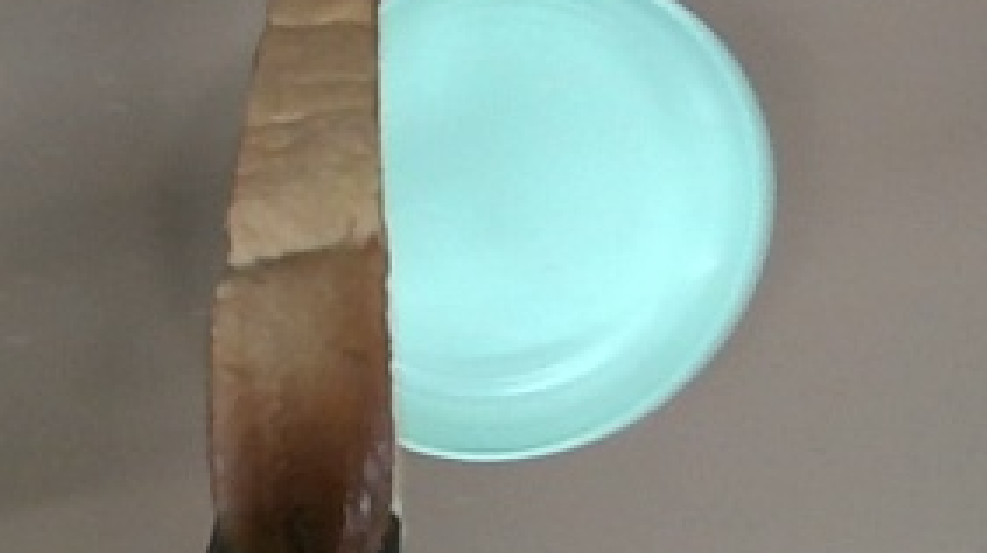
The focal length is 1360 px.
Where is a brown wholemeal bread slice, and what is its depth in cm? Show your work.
Location: (302, 358)
Edge pixels: (225, 269), (386, 269)
Size in the image = 386 - 225 = 161 px
Real size: about 1.5 cm
Depth = focal length * real size / size in the image = 1360 * 1.5 / 161 = 12.7 cm
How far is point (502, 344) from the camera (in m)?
0.541
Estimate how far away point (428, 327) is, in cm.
53.3
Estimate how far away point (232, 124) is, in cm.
50.8
